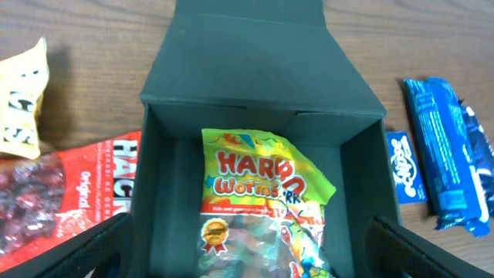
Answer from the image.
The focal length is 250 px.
The actual length of the small blue packet at (x=451, y=176) is close to 17 centimetres.
